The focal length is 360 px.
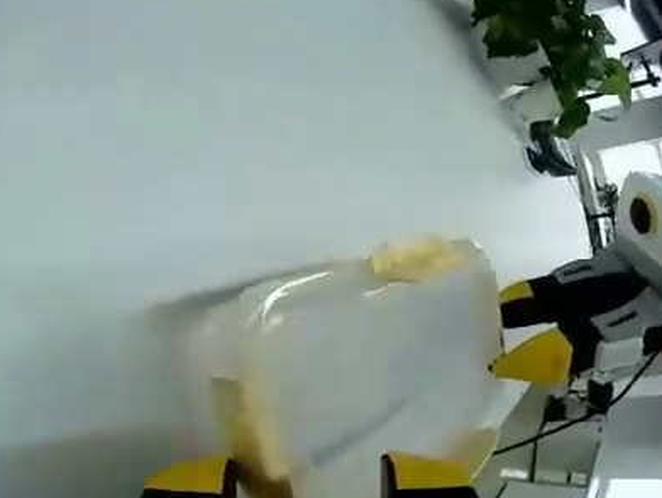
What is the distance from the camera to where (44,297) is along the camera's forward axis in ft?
0.361

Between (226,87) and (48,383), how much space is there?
6.97 inches

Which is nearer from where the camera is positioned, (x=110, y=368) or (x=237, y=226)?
(x=110, y=368)

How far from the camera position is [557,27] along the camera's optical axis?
1.343 feet

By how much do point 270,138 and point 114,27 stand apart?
0.118 metres

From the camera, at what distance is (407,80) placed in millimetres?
331

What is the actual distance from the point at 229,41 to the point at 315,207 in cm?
12.3

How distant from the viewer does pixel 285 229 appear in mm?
199

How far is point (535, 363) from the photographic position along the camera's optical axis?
173 mm

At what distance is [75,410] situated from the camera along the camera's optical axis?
10.8 centimetres

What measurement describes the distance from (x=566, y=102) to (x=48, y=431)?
29.55 inches

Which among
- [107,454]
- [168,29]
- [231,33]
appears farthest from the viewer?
[231,33]

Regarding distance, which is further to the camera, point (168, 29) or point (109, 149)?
point (168, 29)

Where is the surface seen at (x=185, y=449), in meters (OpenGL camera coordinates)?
(-0.067, -0.090, -0.135)

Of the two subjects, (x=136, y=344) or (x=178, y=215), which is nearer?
(x=136, y=344)

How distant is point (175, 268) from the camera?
153 millimetres

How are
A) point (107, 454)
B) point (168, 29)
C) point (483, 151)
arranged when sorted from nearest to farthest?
point (107, 454)
point (168, 29)
point (483, 151)

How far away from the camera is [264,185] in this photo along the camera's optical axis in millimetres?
194

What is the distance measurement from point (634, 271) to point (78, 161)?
348mm

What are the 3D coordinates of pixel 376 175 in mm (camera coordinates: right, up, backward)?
(34, 55, -263)

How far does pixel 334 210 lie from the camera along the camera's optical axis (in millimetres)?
227

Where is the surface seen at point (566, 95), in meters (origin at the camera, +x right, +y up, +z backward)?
(0.412, 0.284, -0.493)

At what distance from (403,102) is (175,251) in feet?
0.836
